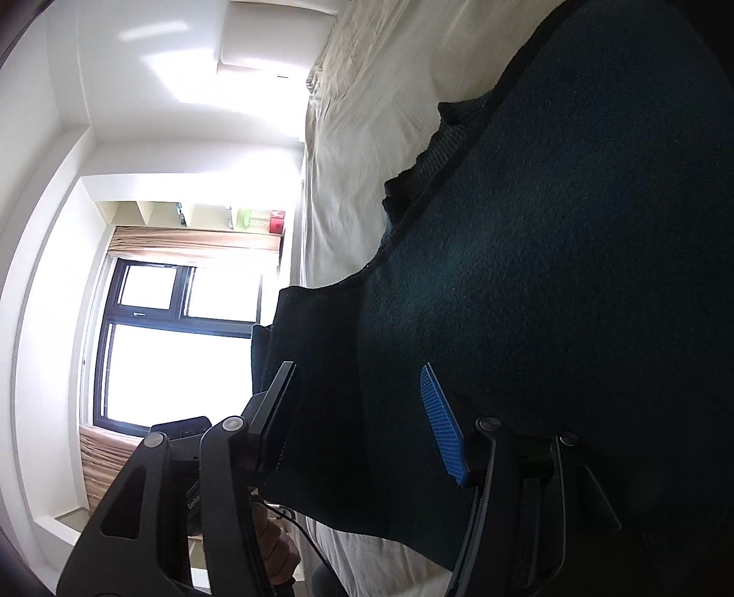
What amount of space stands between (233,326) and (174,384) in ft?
2.351

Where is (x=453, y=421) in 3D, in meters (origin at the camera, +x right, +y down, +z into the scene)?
(0.029, 0.040, 0.080)

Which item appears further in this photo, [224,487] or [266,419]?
[266,419]

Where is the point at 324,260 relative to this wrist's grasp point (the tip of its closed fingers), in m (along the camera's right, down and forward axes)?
(-0.074, -0.101, 0.418)

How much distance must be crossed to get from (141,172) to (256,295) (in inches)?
57.56

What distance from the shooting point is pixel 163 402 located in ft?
5.721

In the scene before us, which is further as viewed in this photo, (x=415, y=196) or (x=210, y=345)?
(x=210, y=345)

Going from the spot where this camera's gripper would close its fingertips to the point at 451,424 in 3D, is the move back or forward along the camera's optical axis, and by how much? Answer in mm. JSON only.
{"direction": "back", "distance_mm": 49}

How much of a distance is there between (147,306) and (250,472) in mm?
2649

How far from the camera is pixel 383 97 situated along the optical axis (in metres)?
0.333

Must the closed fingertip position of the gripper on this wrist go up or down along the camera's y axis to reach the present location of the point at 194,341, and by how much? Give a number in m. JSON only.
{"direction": "down", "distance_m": 0.360}

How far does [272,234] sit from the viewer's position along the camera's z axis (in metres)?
2.350

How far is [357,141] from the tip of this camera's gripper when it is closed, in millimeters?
410

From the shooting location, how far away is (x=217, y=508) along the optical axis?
4.2 centimetres

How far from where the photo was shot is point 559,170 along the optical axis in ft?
0.316

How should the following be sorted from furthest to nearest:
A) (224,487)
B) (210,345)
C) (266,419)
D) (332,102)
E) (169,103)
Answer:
(210,345), (169,103), (332,102), (266,419), (224,487)

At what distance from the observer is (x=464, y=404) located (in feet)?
0.291

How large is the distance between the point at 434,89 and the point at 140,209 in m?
2.541

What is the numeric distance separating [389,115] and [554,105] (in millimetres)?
262

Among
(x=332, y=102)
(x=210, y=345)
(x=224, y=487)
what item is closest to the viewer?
(x=224, y=487)

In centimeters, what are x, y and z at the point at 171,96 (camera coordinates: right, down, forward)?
(-133.2, -137.8, 128.0)

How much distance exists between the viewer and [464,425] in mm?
77

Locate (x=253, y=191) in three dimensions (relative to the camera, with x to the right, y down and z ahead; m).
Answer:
(-0.798, -0.748, 1.894)

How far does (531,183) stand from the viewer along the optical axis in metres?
0.115

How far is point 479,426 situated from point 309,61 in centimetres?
183.2

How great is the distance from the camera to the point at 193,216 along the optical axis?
2.096m

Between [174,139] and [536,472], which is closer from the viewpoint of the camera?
[536,472]
